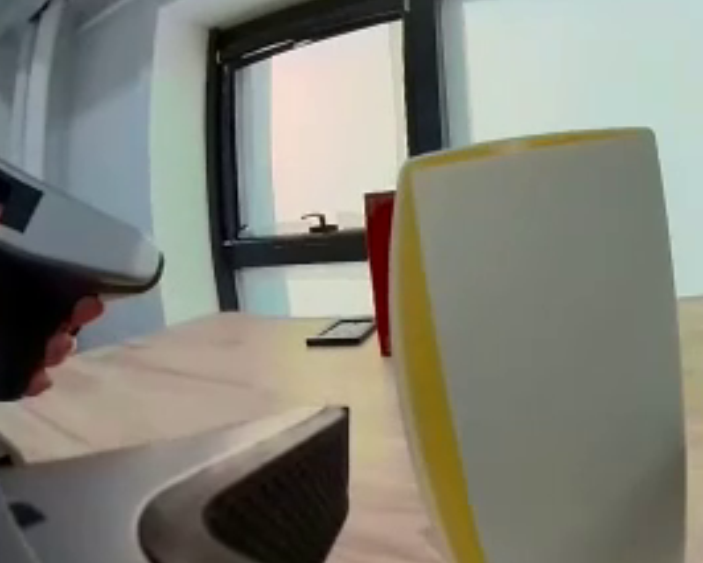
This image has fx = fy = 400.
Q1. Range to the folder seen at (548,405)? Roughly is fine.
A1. 0.08m

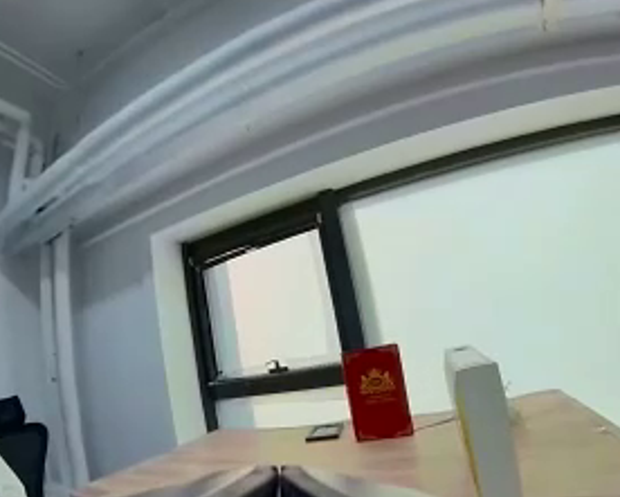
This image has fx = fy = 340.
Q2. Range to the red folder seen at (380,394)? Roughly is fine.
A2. 0.93m

